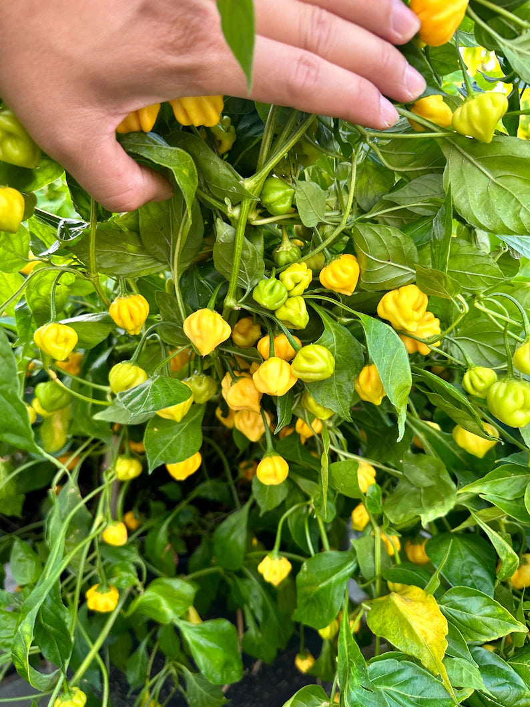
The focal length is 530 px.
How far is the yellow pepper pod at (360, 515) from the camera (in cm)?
43.8
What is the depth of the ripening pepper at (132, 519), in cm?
61.4
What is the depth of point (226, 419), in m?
0.456
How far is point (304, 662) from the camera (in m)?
0.550
